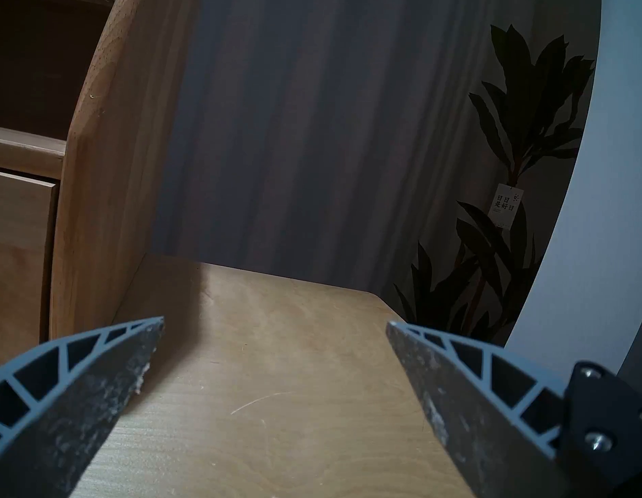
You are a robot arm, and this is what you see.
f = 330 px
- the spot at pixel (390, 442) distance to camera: 282 mm
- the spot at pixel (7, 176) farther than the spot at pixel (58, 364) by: 70 mm
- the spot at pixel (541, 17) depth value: 1212 mm
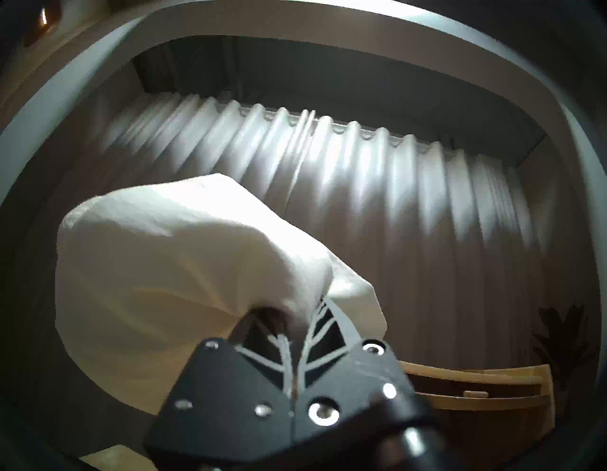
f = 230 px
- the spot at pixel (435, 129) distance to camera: 2265 mm
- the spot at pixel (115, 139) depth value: 1526 mm
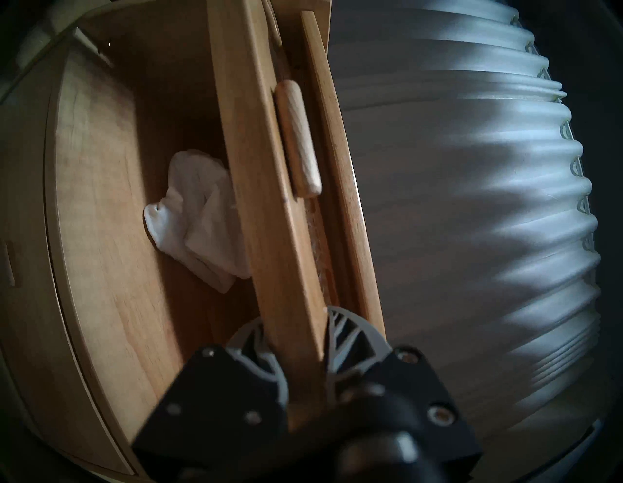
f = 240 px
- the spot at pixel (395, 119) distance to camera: 1039 mm
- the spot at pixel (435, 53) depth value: 1016 mm
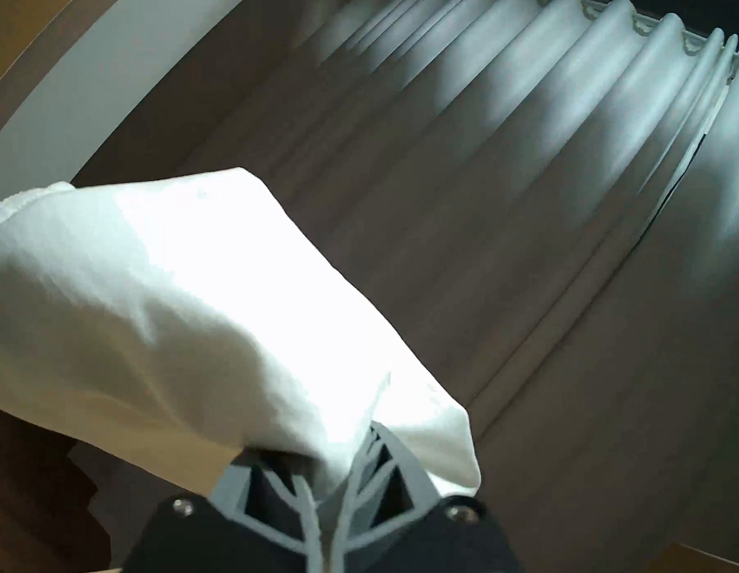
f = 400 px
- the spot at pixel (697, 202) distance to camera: 1063 mm
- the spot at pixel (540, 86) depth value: 1374 mm
